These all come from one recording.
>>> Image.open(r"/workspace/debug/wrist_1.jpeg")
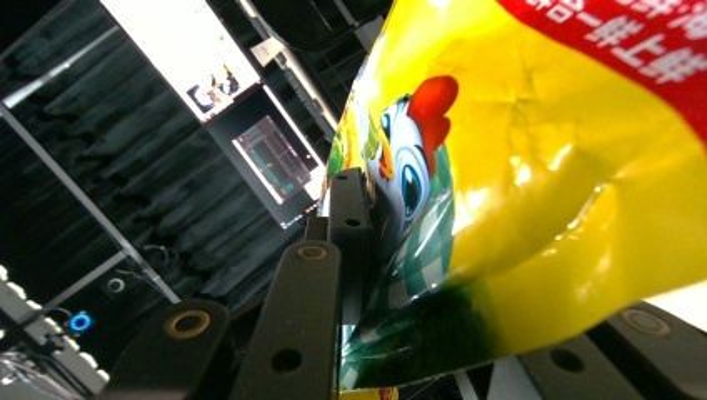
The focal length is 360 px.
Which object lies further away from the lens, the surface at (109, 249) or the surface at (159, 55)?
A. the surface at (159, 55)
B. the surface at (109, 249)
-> B
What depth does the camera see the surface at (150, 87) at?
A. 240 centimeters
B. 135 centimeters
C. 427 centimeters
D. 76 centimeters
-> A
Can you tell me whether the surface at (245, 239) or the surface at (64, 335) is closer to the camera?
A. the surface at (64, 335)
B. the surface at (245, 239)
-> A
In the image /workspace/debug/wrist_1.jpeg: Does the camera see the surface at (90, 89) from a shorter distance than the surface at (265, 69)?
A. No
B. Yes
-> A
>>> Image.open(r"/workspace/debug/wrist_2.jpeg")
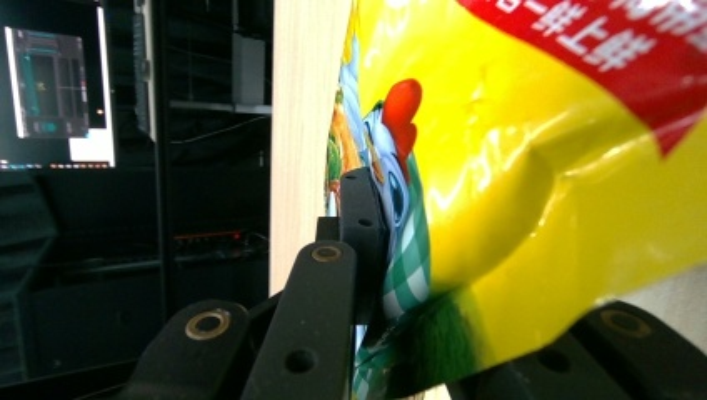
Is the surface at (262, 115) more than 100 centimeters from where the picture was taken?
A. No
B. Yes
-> B
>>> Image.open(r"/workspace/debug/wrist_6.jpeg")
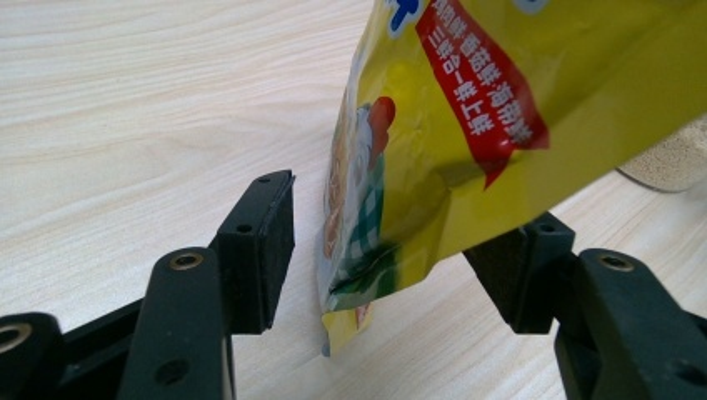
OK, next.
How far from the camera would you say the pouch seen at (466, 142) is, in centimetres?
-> 6 centimeters
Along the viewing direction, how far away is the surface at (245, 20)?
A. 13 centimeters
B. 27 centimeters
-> B
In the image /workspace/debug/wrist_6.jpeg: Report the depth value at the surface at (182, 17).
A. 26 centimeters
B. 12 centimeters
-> A
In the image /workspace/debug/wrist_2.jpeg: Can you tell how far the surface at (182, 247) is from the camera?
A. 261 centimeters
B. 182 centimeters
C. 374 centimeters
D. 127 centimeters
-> B
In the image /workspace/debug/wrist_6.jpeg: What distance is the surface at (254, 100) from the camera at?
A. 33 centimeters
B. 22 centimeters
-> B
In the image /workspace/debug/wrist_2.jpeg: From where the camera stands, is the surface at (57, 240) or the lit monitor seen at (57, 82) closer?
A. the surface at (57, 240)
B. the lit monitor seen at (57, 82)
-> B
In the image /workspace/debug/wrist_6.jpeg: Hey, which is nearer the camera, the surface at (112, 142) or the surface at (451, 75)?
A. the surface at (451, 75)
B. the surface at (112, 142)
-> A
